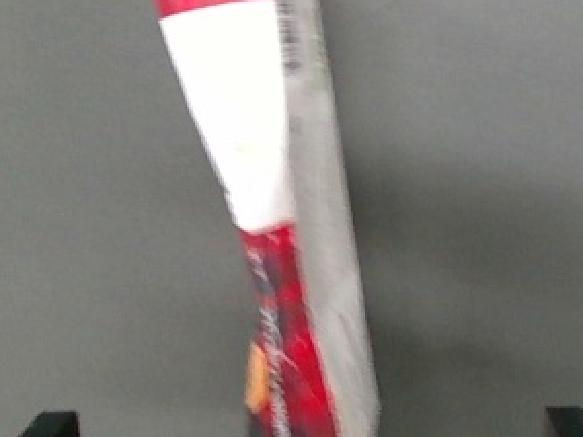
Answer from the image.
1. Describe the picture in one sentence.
A blurry, long, narrow package with red, white and silvery-grey areas lies on a plain surface, with dark tips at the bottom corners of the view.
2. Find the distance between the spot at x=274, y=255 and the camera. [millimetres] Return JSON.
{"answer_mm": 277}
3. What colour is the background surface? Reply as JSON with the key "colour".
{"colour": "grey"}
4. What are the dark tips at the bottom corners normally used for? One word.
Gripping
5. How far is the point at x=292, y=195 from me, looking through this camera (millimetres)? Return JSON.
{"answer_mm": 279}
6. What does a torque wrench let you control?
How tightly a bolt is turned
